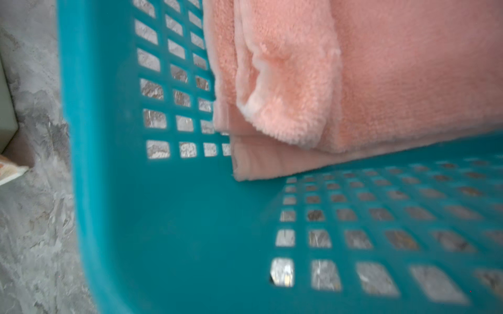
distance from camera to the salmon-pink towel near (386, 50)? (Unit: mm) around 93 millimetres
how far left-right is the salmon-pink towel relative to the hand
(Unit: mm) right: 79 millimetres
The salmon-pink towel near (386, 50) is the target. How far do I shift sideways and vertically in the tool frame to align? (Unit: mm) right: 79 millimetres, up: 92 millimetres
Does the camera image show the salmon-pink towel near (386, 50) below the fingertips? no
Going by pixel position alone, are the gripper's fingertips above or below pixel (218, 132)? below
